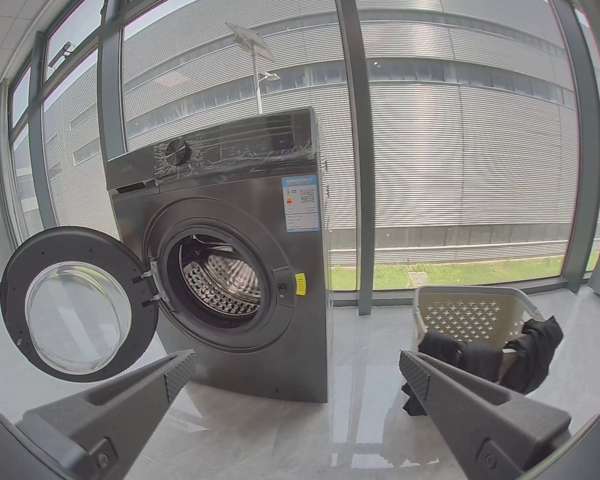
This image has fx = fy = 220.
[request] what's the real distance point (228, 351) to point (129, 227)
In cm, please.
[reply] Approx. 46.3 cm
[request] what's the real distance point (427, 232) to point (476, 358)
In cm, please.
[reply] Approx. 77.7 cm
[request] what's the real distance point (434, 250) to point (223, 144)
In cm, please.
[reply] Approx. 112.3 cm
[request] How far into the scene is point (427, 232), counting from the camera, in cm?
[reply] Approx. 104.7 cm
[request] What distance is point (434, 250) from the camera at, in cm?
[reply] Approx. 107.1 cm
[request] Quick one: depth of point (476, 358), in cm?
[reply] Approx. 37.9 cm
